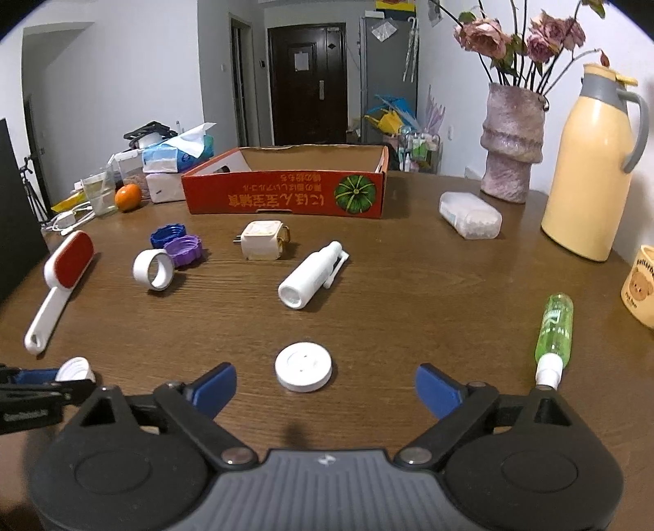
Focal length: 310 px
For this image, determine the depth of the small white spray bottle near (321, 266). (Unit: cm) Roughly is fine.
Its depth is about 29 centimetres.
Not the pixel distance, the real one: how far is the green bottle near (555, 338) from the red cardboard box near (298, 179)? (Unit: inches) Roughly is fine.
~15 inches
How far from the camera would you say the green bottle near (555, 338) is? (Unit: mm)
Approximately 196 millimetres.
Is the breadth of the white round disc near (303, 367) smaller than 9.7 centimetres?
yep
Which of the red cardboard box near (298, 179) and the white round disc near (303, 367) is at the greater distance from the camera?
I think the red cardboard box.
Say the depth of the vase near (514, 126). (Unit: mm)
About 425 millimetres from the camera.
